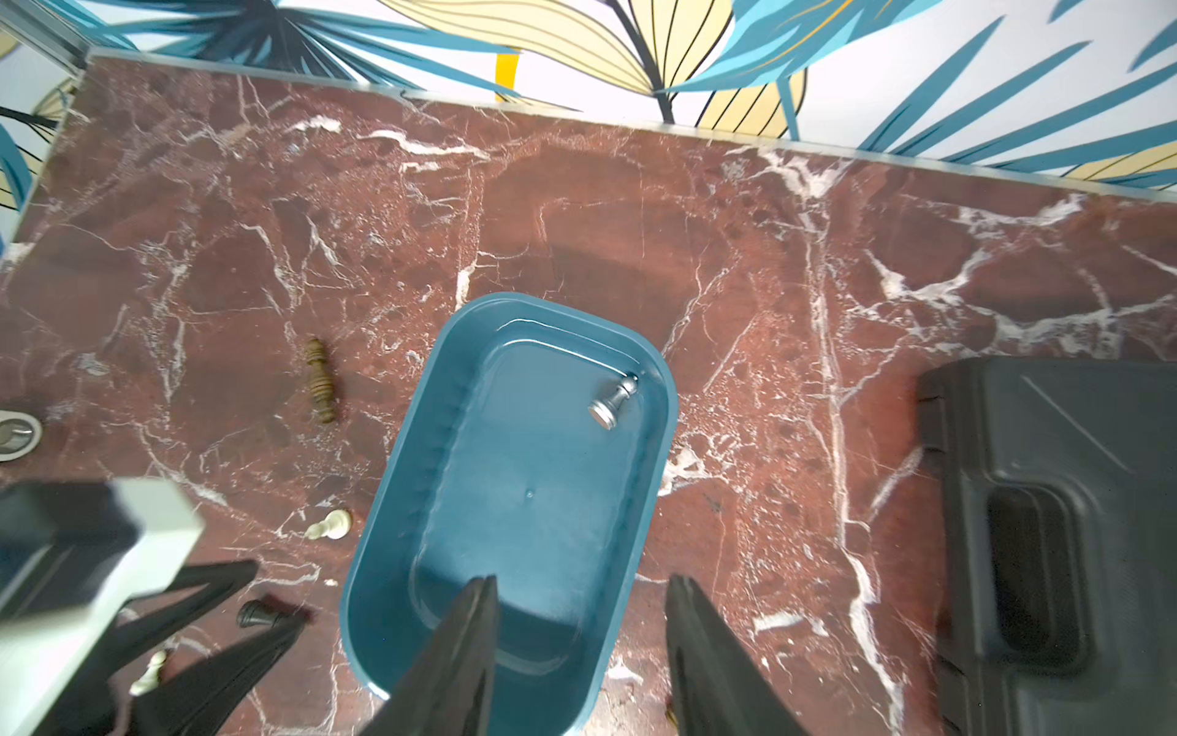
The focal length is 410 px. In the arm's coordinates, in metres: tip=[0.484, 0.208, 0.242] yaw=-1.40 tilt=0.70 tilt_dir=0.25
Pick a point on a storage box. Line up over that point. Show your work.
Storage box: at (395, 510)
Where the gripper would land: (599, 509)
Error right in the image ≈ -0.140 m
Error up in the image ≈ 0.000 m
Image right, in the arm's axes = (cos(yaw), sin(yaw)) = (cos(-1.40), sin(-1.40)) = (0.170, -0.985)
Image up, in the arm's axes = (-sin(yaw), cos(yaw)) = (0.985, 0.170)
Move = error right × image right + error up × image up = -0.140 × (0.170, -0.985) + 0.000 × (0.985, 0.170) = (-0.024, 0.138) m
Goal = tip + move = (0.484, 0.208) + (-0.024, 0.138) = (0.460, 0.346) m
Length of the move = √((-0.024)² + 0.138²) = 0.140 m
Lined up before the move (within 0.02 m)? 0.140 ≥ 0.02, so no
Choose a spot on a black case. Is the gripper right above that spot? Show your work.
Black case: at (1050, 542)
Where the gripper would land: (599, 509)
Error right in the image ≈ 0.264 m
Error up in the image ≈ -0.009 m
Image right, in the arm's axes = (cos(yaw), sin(yaw)) = (cos(-1.40), sin(-1.40)) = (0.170, -0.985)
Image up, in the arm's axes = (-sin(yaw), cos(yaw)) = (0.985, 0.170)
Move = error right × image right + error up × image up = 0.264 × (0.170, -0.985) + (-0.009) × (0.985, 0.170) = (0.036, -0.262) m
Goal = tip + move = (0.484, 0.208) + (0.036, -0.262) = (0.520, -0.054) m
Length of the move = √(0.036² + (-0.262)²) = 0.264 m
Lined up (within 0.02 m)? 0.264 ≥ 0.02, so no
